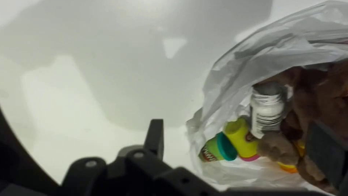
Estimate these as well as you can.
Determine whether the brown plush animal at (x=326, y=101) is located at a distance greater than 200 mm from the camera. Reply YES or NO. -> YES
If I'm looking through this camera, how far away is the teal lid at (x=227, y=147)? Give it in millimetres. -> 423
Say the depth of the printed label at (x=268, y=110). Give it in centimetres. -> 36.2
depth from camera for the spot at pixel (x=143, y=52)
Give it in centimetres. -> 37.9
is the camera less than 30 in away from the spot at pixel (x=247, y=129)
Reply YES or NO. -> YES
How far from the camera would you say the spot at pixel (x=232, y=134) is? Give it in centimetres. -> 39.9
